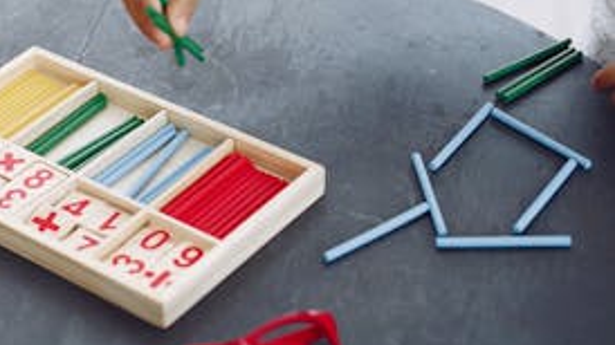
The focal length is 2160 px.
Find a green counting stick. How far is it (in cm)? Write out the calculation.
Pixel: (99, 144)
Edges: (59, 164), (142, 119)
Size in pixels = √((142 - 59)² + (164 - 119)²) = 94 px
True size ≈ 5.5 cm
Distance = focal length · true size / size in pixels = 2160 · 5.5 / 94 = 126.4 cm
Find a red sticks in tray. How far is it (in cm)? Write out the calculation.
Pixel: (225, 196)
Edges: (171, 216), (279, 178)
Size in pixels = √((279 - 171)² + (216 - 178)²) = 114 px
True size ≈ 6.5 cm
Distance = focal length · true size / size in pixels = 2160 · 6.5 / 114 = 123.2 cm
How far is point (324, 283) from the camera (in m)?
1.17
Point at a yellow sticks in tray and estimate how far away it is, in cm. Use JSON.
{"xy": [19, 104], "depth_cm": 132.5}
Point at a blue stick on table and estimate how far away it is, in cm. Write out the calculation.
Pixel: (503, 240)
Edges: (436, 243), (571, 240)
Size in pixels = √((571 - 436)² + (243 - 240)²) = 135 px
True size ≈ 7.4 cm
Distance = focal length · true size / size in pixels = 2160 · 7.4 / 135 = 118.4 cm
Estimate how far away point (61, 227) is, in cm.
120.7
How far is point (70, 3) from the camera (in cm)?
144.4
